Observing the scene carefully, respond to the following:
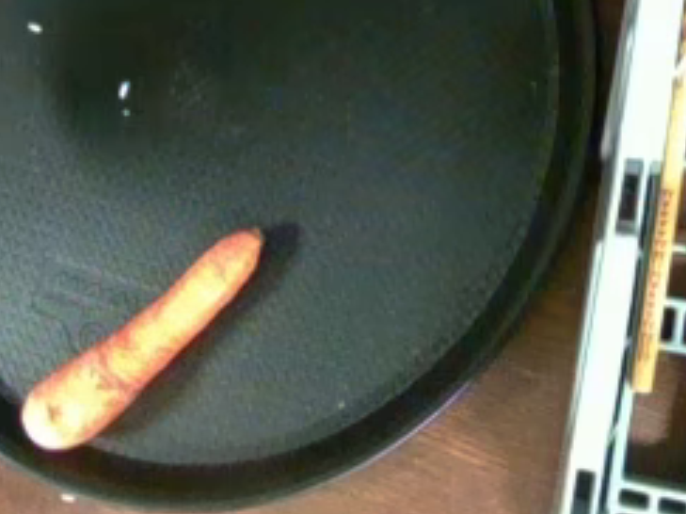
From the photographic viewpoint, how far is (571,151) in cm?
35.6

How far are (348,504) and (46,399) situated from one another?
13.2 cm

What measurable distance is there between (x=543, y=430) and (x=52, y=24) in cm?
29.0

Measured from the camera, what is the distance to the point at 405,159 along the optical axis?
0.380m

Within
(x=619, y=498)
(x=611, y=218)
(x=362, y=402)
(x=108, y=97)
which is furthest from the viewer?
(x=108, y=97)

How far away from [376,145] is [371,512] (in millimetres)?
150

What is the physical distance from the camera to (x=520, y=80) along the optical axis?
36.7 centimetres

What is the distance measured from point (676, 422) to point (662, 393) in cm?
1.1

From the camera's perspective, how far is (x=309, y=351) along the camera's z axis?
389mm

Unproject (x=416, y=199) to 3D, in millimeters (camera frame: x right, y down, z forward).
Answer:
(31, -25, 379)

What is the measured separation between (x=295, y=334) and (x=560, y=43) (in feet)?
0.531

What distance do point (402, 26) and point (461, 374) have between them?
146mm

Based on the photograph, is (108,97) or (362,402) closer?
(362,402)

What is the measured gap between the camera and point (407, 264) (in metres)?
0.378

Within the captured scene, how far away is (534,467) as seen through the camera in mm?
365

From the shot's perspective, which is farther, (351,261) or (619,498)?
(351,261)

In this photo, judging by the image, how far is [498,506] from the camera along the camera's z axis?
1.212 feet

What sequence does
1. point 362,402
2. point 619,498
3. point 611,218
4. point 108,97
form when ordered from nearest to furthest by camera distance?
point 611,218, point 619,498, point 362,402, point 108,97

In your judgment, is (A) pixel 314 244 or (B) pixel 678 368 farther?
(A) pixel 314 244

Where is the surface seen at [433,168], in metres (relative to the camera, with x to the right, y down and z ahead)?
(0.037, -0.037, 0.377)

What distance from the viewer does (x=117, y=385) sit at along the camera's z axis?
1.272 ft

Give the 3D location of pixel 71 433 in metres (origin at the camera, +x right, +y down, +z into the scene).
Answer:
(-0.113, 0.073, 0.392)

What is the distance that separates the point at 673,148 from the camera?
12.91 inches
